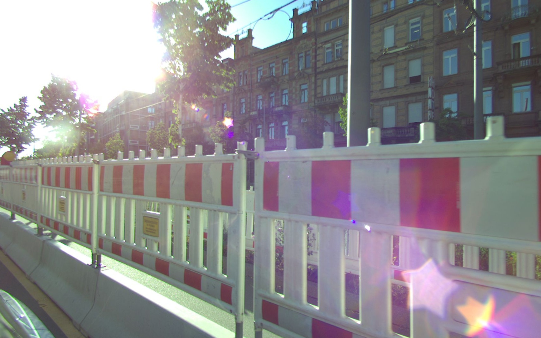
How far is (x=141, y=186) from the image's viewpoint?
2707cm

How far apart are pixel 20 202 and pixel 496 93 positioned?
28.8 metres

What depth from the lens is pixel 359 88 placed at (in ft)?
14.0

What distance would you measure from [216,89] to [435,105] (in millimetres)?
28746

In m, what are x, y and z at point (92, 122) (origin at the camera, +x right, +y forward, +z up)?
(-8.54, 14.88, 2.16)

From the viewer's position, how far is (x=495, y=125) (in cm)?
2238

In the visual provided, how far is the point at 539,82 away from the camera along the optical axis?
21.7 metres

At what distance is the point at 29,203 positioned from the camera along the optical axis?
5023mm

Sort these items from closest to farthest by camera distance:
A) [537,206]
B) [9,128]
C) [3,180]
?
[3,180], [537,206], [9,128]

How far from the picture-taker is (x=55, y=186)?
4.15m

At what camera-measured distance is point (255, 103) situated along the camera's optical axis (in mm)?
41215

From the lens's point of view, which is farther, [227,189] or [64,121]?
[227,189]

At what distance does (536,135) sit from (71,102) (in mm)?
29400

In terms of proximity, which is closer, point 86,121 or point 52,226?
point 52,226

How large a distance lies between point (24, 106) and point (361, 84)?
81.6 ft

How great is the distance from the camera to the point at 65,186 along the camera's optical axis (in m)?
3.91

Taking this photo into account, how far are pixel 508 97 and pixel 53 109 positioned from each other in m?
29.1

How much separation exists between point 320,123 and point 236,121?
1679 cm

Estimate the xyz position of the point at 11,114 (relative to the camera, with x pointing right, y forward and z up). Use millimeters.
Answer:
(-17067, 20496, 3502)

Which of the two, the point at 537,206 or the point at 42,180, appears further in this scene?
the point at 537,206

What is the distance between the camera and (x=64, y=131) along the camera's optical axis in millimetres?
14182

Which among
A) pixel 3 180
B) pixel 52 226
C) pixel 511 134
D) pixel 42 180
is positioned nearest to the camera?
pixel 42 180

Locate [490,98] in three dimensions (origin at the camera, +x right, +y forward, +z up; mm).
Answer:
(17029, 23786, 5324)
